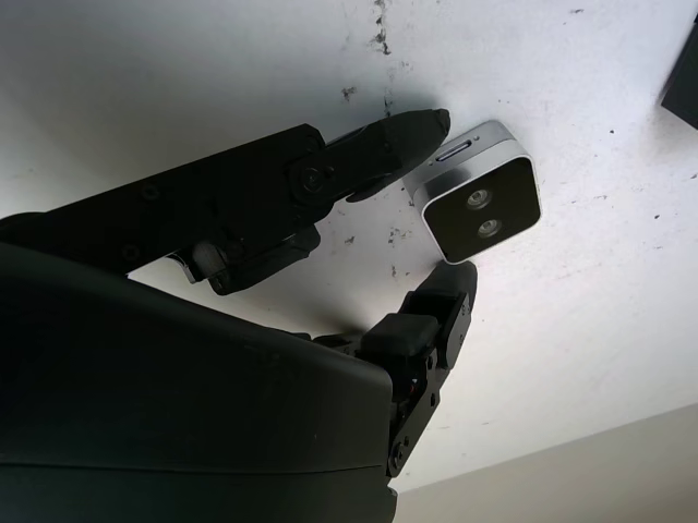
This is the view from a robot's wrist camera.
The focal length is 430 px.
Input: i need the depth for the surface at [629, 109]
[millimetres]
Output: 148 millimetres
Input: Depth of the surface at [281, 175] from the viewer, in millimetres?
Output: 86 millimetres
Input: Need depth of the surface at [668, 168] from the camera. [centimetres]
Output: 17.2 centimetres
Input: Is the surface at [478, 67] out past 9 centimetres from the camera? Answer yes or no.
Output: yes
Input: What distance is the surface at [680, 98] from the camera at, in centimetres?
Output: 14.2 centimetres
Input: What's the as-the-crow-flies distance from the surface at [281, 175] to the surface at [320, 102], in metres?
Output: 0.049 metres
